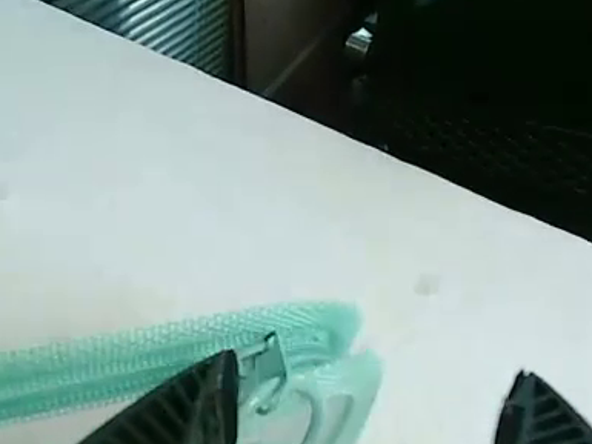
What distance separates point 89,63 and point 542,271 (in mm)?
374

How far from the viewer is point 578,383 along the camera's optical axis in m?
0.40

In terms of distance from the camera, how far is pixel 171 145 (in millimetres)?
499

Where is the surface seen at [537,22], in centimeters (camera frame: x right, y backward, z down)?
(22.0, -65.1, -18.1)

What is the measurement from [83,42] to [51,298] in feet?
0.88

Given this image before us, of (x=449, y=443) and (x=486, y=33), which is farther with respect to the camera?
(x=486, y=33)

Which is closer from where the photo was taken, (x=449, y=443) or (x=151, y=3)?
(x=449, y=443)

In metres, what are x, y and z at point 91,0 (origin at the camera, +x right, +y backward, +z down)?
(-0.316, -1.093, -0.341)

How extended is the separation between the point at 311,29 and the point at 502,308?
1.55 m

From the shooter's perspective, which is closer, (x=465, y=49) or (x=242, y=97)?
(x=242, y=97)

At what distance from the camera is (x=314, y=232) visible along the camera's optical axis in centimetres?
45.5

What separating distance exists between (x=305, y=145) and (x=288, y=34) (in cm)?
129.2

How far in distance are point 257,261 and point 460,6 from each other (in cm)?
38.2

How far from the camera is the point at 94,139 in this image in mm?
494

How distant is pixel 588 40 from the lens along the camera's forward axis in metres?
0.65

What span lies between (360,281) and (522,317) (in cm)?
10.1

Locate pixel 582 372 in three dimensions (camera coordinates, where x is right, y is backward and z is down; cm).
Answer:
(16.7, -40.3, 8.8)

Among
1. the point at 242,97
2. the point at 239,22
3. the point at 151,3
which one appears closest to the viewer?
the point at 242,97

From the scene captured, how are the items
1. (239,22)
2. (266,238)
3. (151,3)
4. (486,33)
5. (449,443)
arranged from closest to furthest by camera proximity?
(449,443), (266,238), (486,33), (151,3), (239,22)

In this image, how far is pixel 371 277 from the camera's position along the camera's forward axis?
0.43 m

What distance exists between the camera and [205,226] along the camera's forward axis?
0.45m

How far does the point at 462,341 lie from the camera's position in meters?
0.41

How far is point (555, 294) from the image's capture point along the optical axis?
44.4cm
